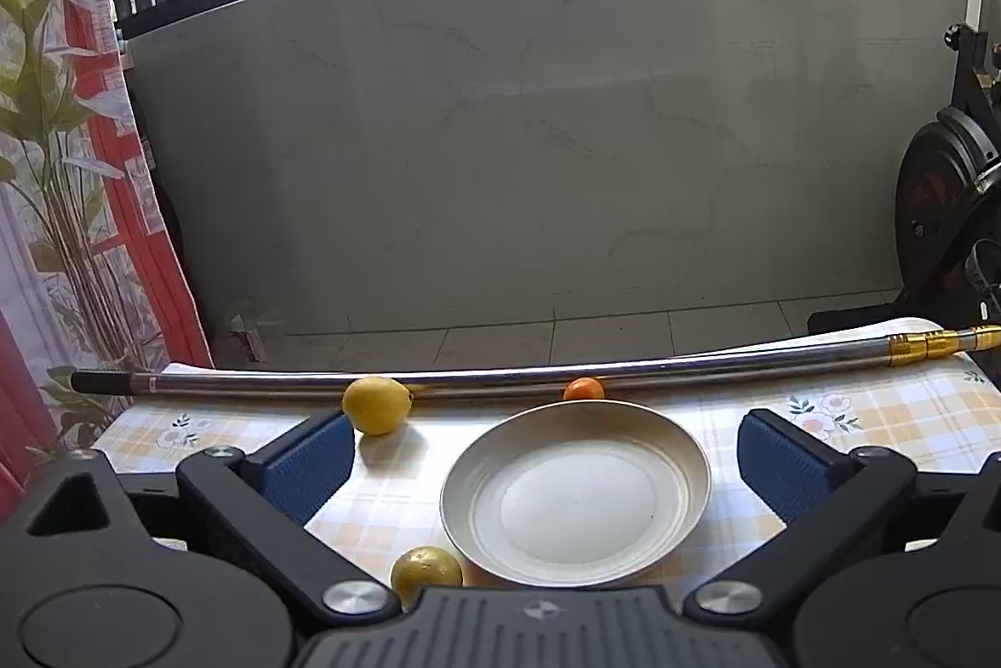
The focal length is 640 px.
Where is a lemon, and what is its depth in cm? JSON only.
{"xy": [376, 405], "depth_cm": 54.0}
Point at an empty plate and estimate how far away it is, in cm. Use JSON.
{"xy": [657, 463], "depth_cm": 46.4}
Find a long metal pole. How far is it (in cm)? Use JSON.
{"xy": [512, 376], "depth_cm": 58.0}
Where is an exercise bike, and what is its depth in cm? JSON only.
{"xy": [971, 208], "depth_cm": 96.1}
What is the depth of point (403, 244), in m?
1.645
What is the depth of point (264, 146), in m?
1.571
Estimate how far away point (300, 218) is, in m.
1.646
